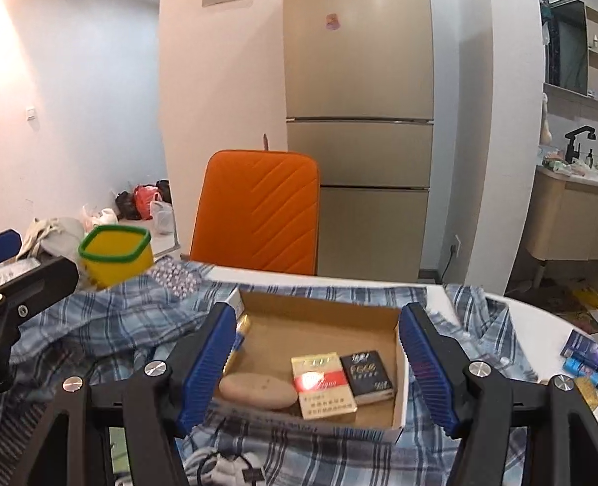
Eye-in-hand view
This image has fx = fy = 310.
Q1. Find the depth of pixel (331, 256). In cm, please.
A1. 122.1 centimetres

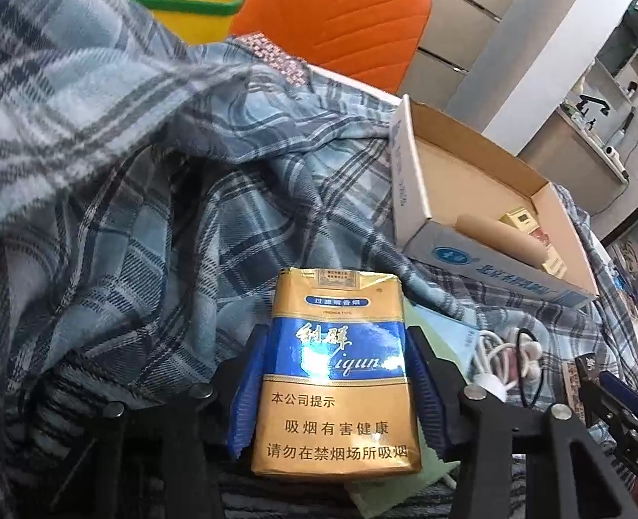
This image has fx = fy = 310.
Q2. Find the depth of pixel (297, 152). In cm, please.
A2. 20.1 centimetres

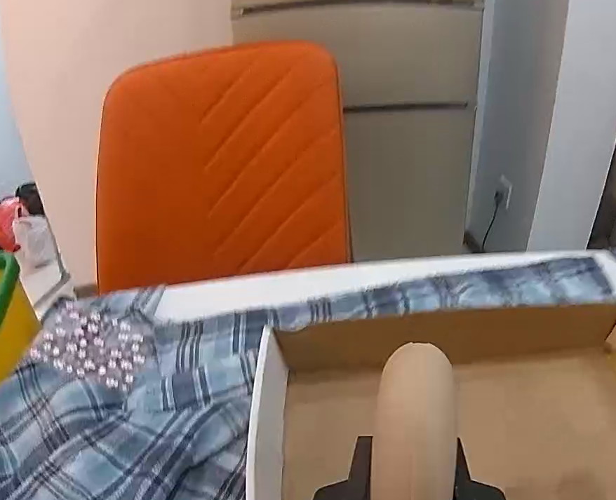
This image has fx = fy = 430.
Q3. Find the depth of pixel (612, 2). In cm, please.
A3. 77.2 centimetres

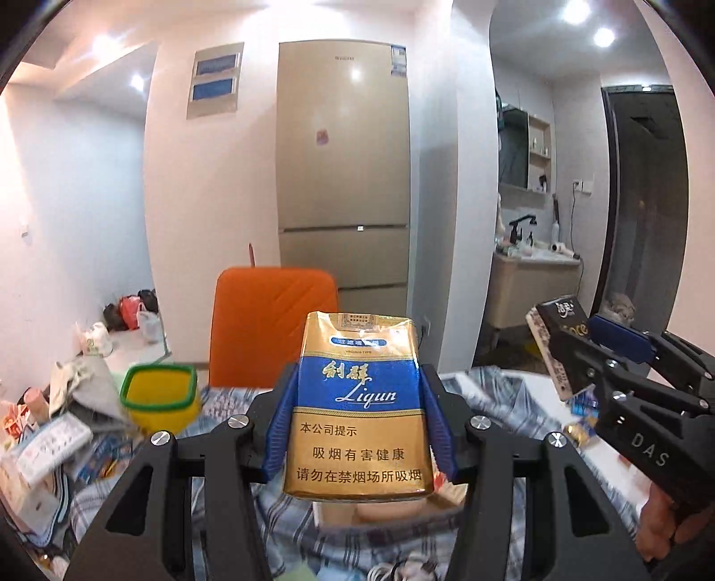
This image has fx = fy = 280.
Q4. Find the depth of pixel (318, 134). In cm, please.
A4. 86.7 centimetres

